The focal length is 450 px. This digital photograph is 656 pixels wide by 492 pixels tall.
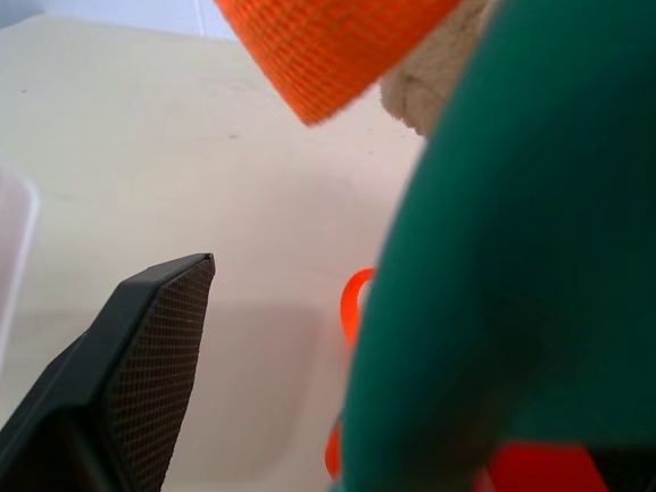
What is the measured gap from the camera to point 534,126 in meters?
0.058

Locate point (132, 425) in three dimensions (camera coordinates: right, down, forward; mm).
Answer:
(-28, 25, 63)

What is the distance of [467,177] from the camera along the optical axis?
63mm

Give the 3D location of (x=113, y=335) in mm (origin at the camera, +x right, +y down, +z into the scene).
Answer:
(-31, 13, 65)

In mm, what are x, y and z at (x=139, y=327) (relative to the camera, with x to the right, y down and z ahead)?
(-28, 12, 66)

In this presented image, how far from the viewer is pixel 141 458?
0.215 ft

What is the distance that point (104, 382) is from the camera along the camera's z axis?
0.192 feet

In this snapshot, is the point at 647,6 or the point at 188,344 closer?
the point at 647,6

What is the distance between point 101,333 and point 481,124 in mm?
63

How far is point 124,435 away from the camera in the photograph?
6.1cm

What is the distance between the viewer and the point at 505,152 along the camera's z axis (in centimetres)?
6.0

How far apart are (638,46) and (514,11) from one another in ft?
0.054

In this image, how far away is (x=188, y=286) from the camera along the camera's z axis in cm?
8.5

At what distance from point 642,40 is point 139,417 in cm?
8.4

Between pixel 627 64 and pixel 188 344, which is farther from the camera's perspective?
pixel 188 344

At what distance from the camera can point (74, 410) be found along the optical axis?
5.6cm

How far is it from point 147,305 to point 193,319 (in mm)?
20

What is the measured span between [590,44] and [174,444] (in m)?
0.087

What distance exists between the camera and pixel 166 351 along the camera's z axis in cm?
7.4
